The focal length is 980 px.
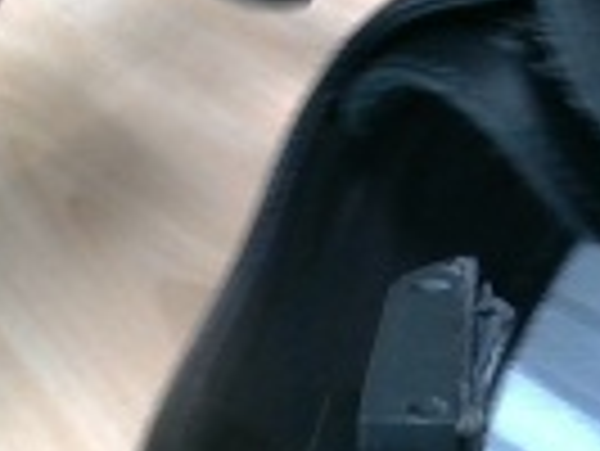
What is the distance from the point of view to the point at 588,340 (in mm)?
211

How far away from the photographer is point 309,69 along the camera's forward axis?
30.8 cm

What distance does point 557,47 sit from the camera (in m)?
0.129

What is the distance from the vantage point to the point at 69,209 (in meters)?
0.343

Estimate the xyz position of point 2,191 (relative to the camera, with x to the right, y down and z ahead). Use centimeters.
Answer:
(-10.0, -1.1, 36.8)

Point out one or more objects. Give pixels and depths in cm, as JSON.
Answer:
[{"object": "grey insole", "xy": [570, 394], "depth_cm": 20.9}]

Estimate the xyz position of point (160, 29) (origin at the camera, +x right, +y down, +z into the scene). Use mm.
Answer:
(-46, -67, 360)

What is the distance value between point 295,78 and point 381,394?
0.238m

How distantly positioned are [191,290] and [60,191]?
0.079 m

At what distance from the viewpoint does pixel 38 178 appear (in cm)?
36.0

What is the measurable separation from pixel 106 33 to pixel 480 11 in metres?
0.259

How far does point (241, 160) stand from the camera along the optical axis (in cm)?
30.7

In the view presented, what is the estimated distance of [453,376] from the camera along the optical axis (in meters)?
0.080

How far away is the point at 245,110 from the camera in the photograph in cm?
31.6
